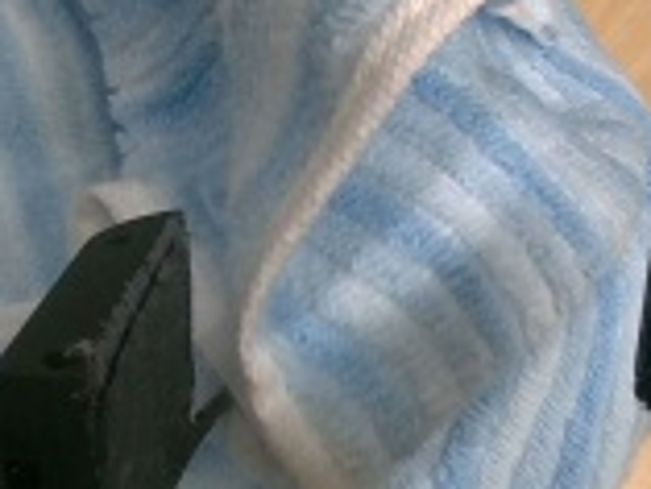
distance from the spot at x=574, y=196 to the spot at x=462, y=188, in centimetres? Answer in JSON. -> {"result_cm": 1.8}
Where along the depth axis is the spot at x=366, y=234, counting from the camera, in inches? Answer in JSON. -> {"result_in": 4.6}
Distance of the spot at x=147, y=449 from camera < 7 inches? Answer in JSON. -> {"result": true}
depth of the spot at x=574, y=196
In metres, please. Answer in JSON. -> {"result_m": 0.125}
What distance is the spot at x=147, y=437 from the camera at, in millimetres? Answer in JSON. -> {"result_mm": 85}
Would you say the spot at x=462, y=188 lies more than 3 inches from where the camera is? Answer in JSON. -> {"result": true}
